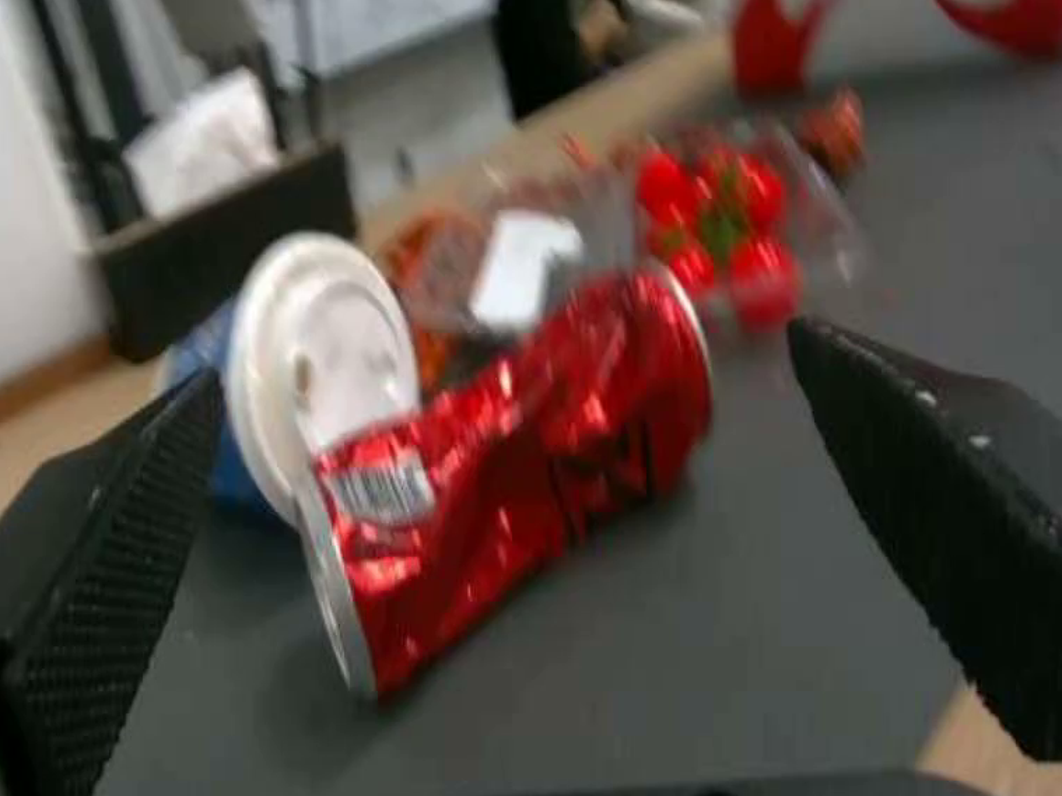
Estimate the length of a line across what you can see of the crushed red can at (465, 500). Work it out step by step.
Real span ≈ 13.0 cm
Endpoints: (318, 599), (704, 342)
Span in pixels = √((704 - 318)² + (599 - 342)²) = 464 px
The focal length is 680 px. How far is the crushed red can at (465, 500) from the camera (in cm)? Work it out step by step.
Distance = focal length × real span / span in pixels = 680 × 13.0 / 464 = 19.1 cm
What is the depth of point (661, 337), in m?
0.215
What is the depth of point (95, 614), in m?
0.081
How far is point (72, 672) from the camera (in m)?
0.076
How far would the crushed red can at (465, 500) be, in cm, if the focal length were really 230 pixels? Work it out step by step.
Distance = focal length × real span / span in pixels = 230 × 13.0 / 464 = 6.4 cm
